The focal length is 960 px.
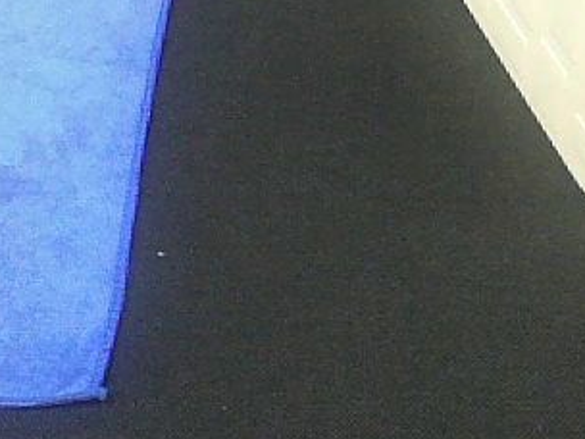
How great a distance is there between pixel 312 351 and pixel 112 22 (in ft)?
0.792

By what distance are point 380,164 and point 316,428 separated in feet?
0.468

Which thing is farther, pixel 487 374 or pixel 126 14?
pixel 126 14

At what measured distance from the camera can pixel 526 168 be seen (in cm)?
45.4

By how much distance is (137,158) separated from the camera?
46.8 cm

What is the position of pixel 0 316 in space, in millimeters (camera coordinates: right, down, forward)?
(-125, 42, 411)

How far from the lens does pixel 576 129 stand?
1.375ft

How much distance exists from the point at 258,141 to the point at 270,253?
0.069 metres

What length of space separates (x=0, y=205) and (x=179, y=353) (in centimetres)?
12.1

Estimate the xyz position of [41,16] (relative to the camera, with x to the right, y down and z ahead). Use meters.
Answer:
(-0.140, -0.113, 0.542)

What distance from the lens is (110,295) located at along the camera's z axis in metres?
0.416

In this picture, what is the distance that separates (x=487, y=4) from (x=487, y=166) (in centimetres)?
9.1

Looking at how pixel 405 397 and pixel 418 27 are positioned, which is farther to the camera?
pixel 418 27

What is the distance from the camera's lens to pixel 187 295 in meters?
0.421

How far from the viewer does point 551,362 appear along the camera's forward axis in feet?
1.268

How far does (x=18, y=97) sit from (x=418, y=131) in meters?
0.206

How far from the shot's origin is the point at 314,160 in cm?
46.6

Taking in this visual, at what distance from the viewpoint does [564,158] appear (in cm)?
44.3

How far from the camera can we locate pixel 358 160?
46.4 cm

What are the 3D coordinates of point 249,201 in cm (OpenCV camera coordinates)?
(-2.0, -0.9, 45.3)
